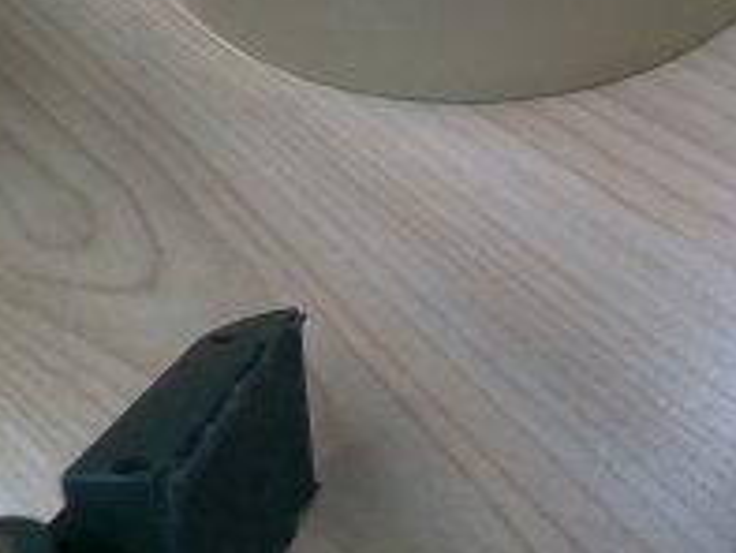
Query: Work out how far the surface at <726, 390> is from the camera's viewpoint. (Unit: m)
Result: Close to 0.101m.
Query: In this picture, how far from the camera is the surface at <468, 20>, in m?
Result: Approximately 0.119m.
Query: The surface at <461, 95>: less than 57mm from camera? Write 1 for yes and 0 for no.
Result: 0
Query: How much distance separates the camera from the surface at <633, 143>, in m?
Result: 0.125m from the camera.
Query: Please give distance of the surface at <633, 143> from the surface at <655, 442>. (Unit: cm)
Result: Around 5.0cm.
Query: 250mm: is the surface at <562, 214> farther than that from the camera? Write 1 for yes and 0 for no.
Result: 0
